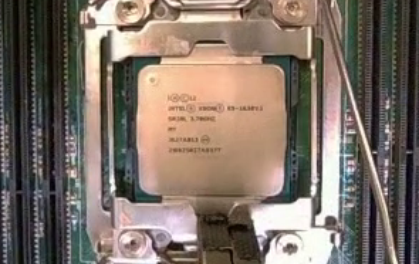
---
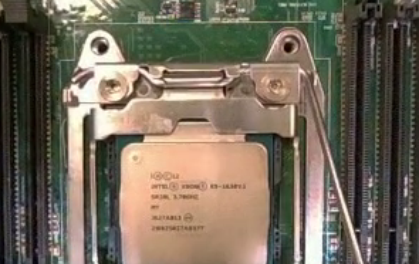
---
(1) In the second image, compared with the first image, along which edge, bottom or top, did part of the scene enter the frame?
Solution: Top.
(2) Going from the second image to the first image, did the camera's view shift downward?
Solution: Yes.
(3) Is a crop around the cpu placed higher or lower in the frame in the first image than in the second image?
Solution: Higher.
